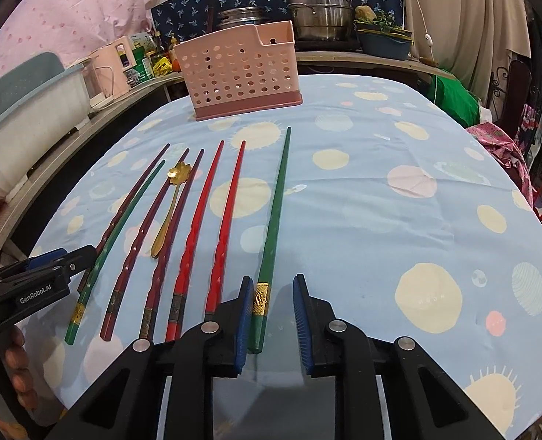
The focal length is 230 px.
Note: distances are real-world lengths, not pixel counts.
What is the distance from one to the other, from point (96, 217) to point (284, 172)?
9.00 inches

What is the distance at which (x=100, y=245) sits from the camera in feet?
0.59

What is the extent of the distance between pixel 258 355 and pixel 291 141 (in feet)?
0.70

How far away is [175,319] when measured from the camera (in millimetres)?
119

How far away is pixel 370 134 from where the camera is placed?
233 mm

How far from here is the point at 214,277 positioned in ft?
0.46

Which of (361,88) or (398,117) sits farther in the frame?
(361,88)

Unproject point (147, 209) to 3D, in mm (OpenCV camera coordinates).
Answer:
(-125, -11, 206)

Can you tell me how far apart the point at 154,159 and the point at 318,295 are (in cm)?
27.8

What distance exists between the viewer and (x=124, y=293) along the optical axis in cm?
14.0

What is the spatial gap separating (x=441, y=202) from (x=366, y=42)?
873 millimetres

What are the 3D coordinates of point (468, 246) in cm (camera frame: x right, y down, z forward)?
(14.3, 1.8, 11.8)

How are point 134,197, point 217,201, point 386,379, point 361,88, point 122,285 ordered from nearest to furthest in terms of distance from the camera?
point 386,379
point 122,285
point 217,201
point 134,197
point 361,88

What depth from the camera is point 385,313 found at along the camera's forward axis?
106 mm

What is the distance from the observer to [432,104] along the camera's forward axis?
1.040 ft

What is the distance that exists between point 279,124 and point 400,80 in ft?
2.56

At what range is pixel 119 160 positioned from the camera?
31.8 centimetres

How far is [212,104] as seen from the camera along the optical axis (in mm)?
337

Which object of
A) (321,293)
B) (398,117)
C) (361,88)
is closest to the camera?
(321,293)

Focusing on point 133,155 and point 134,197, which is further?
point 133,155

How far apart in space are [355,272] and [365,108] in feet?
0.89

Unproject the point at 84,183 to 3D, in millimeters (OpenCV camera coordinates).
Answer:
(-332, -69, 301)

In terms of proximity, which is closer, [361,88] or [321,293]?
[321,293]
